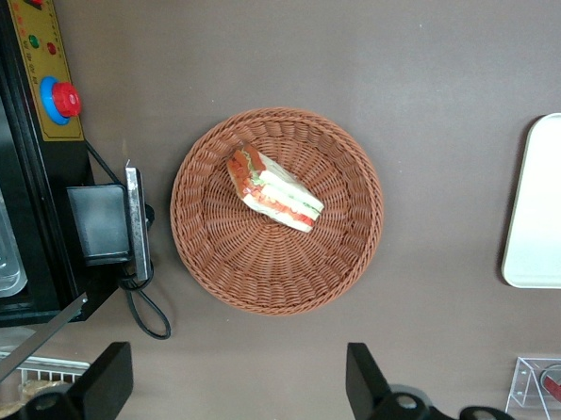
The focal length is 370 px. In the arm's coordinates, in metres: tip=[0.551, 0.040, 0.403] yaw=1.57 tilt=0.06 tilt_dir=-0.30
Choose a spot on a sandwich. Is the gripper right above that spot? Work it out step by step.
Sandwich: at (274, 191)
Spot straight below the gripper: (264, 205)
Gap right in the image ≈ 0.015 m
Gap up in the image ≈ 0.035 m
Image right, in the arm's axes = (cos(yaw), sin(yaw)) = (cos(1.57), sin(1.57)) = (0.001, 1.000)
Image up, in the arm's axes = (-sin(yaw), cos(yaw)) = (-1.000, 0.001)
Move = gap right * image right + gap up * image up = 0.015 * (0.001, 1.000) + 0.035 * (-1.000, 0.001) = (-0.035, 0.015) m
New position = tip + move = (0.551, 0.040) + (-0.035, 0.015) = (0.516, 0.055) m
Length of the move = sqrt((-0.035)^2 + 0.015^2) = 0.038 m
Lined up (within 0.02 m)? 0.038 >= 0.02, so no
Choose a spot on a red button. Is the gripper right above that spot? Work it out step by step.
Red button: at (60, 99)
Spot straight below the gripper: (264, 205)
Gap right in the image ≈ -0.244 m
Gap up in the image ≈ 0.148 m
Image right, in the arm's axes = (cos(yaw), sin(yaw)) = (cos(1.57), sin(1.57)) = (0.001, 1.000)
Image up, in the arm's axes = (-sin(yaw), cos(yaw)) = (-1.000, 0.001)
Move = gap right * image right + gap up * image up = -0.244 * (0.001, 1.000) + 0.148 * (-1.000, 0.001) = (-0.148, -0.244) m
New position = tip + move = (0.551, 0.040) + (-0.148, -0.244) = (0.403, -0.204) m
Length of the move = sqrt((-0.148)^2 + (-0.244)^2) = 0.285 m
Lined up (within 0.02 m)? 0.285 >= 0.02, so no
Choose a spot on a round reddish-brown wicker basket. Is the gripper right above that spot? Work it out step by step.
Round reddish-brown wicker basket: at (209, 254)
Spot straight below the gripper: (264, 205)
Gap right in the image ≈ -0.084 m
Gap up in the image ≈ -0.072 m
Image right, in the arm's axes = (cos(yaw), sin(yaw)) = (cos(1.57), sin(1.57)) = (0.001, 1.000)
Image up, in the arm's axes = (-sin(yaw), cos(yaw)) = (-1.000, 0.001)
Move = gap right * image right + gap up * image up = -0.084 * (0.001, 1.000) + (-0.072) * (-1.000, 0.001) = (0.072, -0.084) m
New position = tip + move = (0.551, 0.040) + (0.072, -0.084) = (0.623, -0.044) m
Length of the move = sqrt(0.072^2 + (-0.084)^2) = 0.111 m
Lined up (within 0.02 m)? 0.111 >= 0.02, so no
